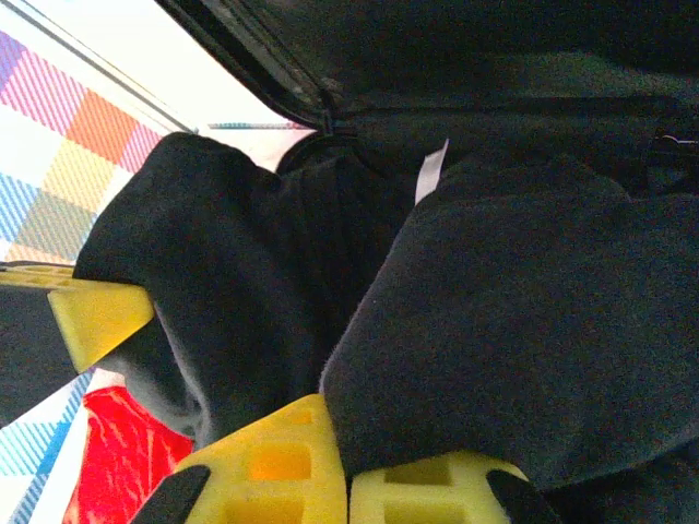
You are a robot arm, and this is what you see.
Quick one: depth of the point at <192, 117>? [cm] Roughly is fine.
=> 74 centimetres.
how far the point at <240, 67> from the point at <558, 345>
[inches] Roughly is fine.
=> 14 inches.
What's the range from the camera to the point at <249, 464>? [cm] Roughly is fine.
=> 7 centimetres.
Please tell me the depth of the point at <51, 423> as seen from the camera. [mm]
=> 706 millimetres.
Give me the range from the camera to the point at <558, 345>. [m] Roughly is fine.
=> 0.08 metres.
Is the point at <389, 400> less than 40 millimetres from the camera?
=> No.
